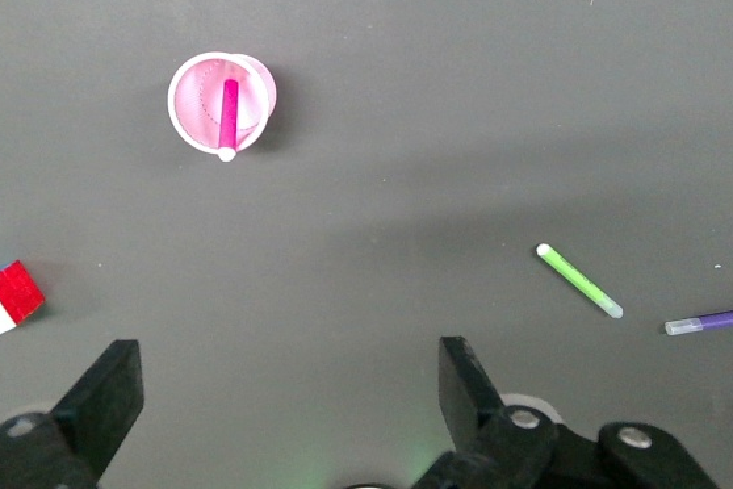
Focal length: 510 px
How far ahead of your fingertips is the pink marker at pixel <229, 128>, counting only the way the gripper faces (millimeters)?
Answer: 303 millimeters
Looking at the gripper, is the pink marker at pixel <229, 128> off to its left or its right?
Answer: left
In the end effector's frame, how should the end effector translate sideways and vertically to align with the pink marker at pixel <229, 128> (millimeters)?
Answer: 76 millimeters left / 82 millimeters up
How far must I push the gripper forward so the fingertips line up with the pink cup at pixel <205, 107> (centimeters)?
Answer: 38.4 centimeters
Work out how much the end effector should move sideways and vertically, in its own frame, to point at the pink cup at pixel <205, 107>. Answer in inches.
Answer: 4.6 inches left / 4.1 inches up
